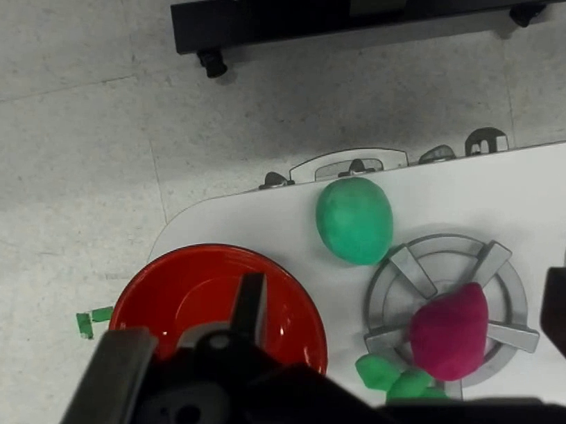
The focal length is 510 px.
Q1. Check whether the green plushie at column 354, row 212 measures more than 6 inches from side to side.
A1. Nope

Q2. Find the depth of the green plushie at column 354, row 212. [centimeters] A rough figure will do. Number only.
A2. 42

